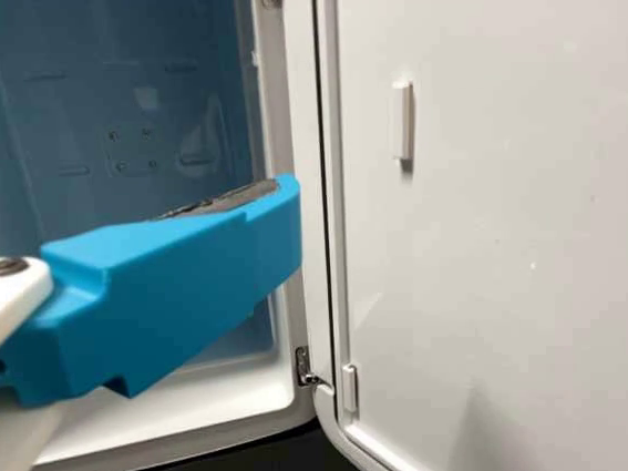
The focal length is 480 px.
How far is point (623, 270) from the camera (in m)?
0.173
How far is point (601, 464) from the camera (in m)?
0.200
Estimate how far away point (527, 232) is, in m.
0.197
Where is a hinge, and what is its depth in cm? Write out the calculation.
Pixel: (306, 377)
Opposite edges: (296, 349), (311, 385)
Size in pixels = sqrt((311 - 296)**2 + (385 - 349)**2) = 39 px
True size ~ 2.8 cm
Depth = focal length * true size / size in pixels = 480 * 2.8 / 39 = 34.5 cm
